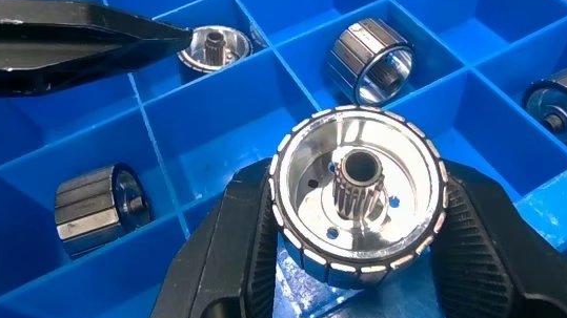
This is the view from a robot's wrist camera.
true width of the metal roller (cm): 3.5
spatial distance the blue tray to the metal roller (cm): 5.4
